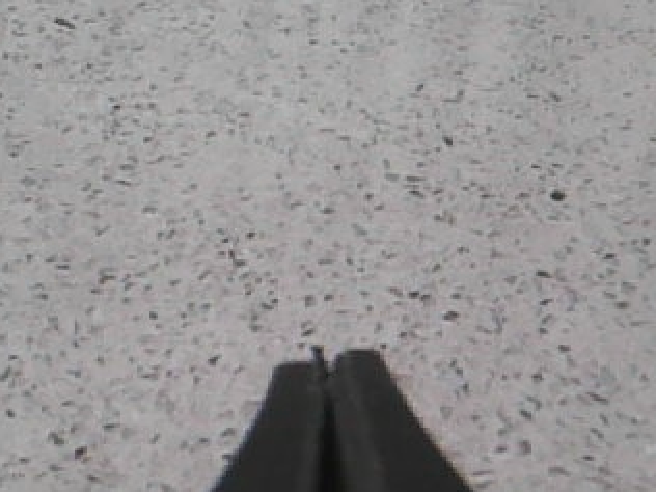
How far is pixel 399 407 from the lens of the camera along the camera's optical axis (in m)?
0.100

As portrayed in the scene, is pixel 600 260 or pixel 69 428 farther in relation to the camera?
pixel 600 260

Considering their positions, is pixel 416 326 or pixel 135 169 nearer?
pixel 416 326

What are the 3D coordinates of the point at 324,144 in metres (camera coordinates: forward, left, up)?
(0.222, 0.001, 0.022)

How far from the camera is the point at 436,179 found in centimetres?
21.5

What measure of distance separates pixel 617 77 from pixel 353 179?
8.1 centimetres

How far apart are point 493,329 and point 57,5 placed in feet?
0.477

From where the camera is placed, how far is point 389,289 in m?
0.190

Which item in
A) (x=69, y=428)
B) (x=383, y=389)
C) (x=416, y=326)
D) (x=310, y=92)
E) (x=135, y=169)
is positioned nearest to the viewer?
(x=383, y=389)

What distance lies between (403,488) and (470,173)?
0.139 m

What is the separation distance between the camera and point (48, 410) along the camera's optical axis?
0.543 feet

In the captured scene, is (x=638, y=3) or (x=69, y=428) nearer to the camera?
(x=69, y=428)

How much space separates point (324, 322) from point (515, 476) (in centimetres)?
4.3

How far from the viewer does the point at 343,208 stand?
0.206 metres

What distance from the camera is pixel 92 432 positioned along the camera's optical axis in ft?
0.535

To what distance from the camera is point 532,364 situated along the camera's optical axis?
0.179 m

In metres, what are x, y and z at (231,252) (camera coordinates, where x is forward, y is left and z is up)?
(0.194, 0.018, -0.001)

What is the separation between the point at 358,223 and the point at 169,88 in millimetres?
61

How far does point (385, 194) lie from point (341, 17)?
72 millimetres

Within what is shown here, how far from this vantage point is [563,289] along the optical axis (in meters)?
0.193

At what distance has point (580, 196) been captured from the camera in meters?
0.214

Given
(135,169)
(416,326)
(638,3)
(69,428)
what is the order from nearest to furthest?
1. (69,428)
2. (416,326)
3. (135,169)
4. (638,3)

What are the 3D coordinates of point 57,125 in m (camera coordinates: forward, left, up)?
(0.221, 0.059, 0.026)
